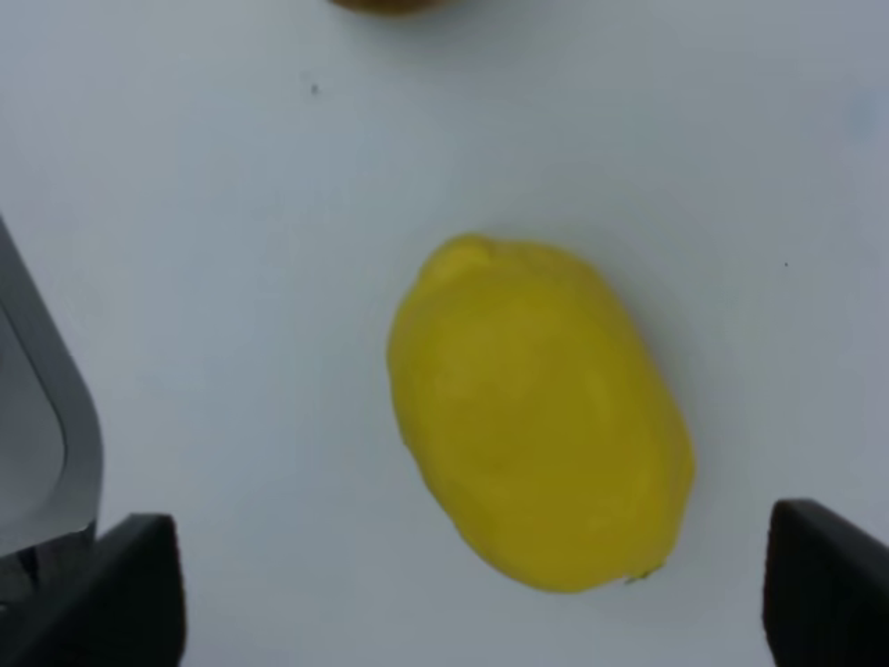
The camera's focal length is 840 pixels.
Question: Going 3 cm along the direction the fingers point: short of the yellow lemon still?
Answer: Yes.

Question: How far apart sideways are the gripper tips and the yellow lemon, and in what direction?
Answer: Right by 2.0 cm.

